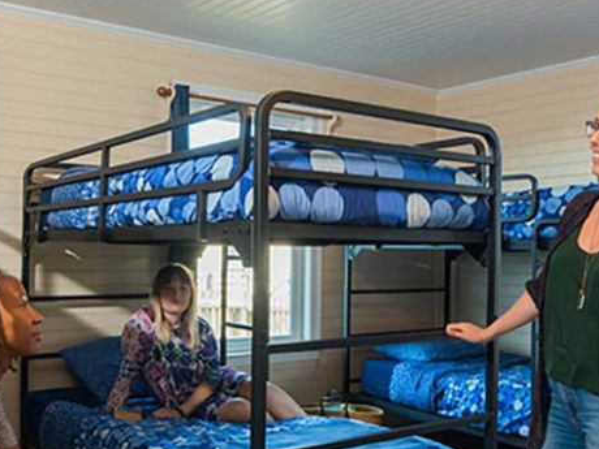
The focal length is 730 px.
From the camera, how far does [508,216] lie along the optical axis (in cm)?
488

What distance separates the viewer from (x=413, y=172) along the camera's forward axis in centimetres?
278

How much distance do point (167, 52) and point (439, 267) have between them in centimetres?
281

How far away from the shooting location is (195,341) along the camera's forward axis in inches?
139

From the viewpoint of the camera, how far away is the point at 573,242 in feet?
7.16

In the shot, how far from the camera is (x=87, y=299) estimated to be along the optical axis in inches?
168

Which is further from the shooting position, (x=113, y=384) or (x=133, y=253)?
(x=133, y=253)

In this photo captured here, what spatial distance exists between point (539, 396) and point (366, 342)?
583 mm

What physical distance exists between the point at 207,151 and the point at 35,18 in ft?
7.47

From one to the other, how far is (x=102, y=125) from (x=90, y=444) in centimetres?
212

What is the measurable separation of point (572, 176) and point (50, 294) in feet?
11.9

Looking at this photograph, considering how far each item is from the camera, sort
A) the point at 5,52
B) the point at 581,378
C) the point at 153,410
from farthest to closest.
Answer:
1. the point at 5,52
2. the point at 153,410
3. the point at 581,378

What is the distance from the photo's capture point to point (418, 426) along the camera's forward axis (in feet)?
8.26

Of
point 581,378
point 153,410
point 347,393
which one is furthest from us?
point 347,393

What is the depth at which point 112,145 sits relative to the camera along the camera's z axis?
3328 mm

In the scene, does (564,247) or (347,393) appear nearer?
(564,247)

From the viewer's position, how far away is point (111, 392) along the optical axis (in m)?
3.39

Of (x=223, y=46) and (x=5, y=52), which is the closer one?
(x=5, y=52)

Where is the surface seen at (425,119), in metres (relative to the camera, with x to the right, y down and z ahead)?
(0.40, -0.33, 2.59)

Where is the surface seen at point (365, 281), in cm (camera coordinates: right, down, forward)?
(48, 47, 572)

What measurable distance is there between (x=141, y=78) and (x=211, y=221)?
236cm

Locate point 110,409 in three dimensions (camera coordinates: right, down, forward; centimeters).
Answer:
(-91, 88, 330)

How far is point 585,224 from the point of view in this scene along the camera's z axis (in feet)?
7.21
